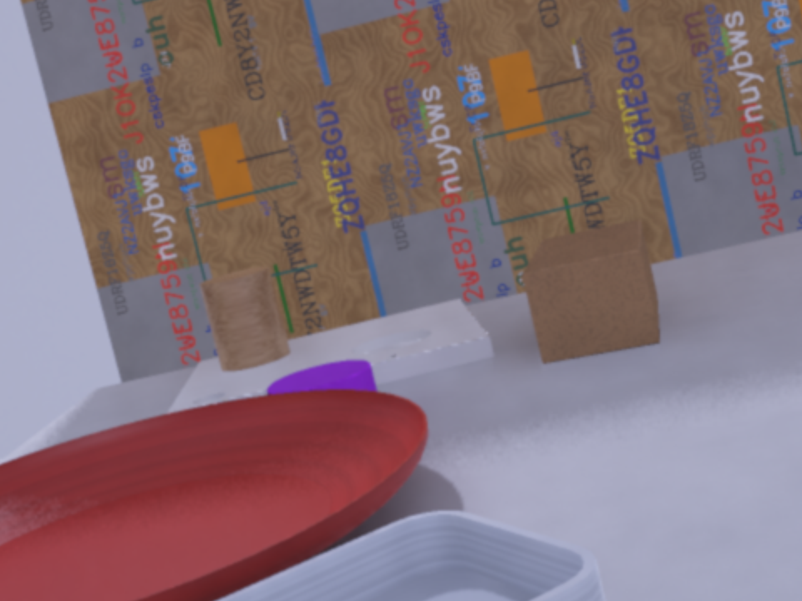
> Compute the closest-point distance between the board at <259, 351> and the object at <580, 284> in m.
0.032 m
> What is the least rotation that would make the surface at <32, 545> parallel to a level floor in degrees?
0°
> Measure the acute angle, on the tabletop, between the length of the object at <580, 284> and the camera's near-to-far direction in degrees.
14°
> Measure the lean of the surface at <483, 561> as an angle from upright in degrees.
0°
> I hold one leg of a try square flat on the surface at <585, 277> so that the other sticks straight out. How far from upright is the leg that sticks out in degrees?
90°
